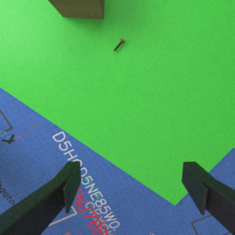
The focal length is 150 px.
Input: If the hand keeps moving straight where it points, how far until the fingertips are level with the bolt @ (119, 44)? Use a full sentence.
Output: Projected onto the approach axis, the distance from the fingertips to the bolt @ (119, 44) comes to 13.1 cm.
